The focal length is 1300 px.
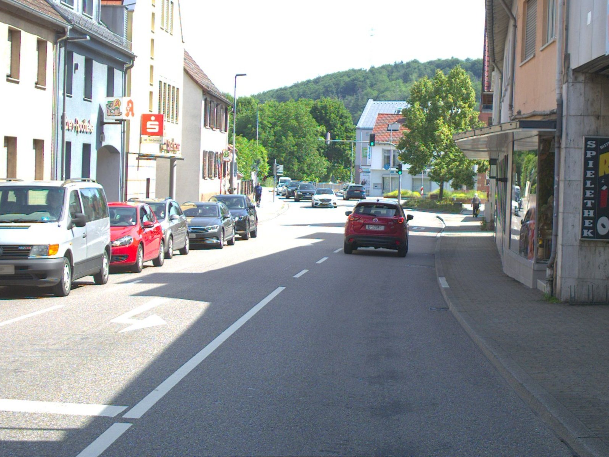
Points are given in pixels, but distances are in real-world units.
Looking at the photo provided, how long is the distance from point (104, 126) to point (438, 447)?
33155mm

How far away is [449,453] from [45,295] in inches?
514

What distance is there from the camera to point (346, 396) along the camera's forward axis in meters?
10.8

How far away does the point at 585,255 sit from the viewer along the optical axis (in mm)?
20469

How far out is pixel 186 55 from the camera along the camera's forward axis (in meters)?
55.3

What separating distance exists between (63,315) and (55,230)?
3321 millimetres

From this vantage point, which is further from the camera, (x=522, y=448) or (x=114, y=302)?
(x=114, y=302)

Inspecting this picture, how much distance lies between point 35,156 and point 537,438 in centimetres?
2446

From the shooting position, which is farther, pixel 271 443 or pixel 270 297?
pixel 270 297

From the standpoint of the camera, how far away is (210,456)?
26.6ft

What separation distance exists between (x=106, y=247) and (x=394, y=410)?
11.7m

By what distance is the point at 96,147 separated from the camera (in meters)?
40.7

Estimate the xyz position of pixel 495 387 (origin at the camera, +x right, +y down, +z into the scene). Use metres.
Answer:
(1.73, 1.44, 11.86)

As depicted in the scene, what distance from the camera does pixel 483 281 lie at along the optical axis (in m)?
26.7

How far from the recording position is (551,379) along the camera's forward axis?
11.8 m

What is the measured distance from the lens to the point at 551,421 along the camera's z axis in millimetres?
9966

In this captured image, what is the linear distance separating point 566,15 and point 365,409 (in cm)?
1619

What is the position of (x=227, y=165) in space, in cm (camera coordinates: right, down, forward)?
(-385, -313, 6516)

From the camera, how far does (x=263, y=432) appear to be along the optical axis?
8955 millimetres

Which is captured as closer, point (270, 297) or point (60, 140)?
point (270, 297)

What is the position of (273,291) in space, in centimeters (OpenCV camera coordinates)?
(-53, 109, 2265)

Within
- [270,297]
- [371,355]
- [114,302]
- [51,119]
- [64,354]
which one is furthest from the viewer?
[51,119]

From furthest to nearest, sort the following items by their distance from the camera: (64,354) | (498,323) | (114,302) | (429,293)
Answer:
(429,293) → (114,302) → (498,323) → (64,354)
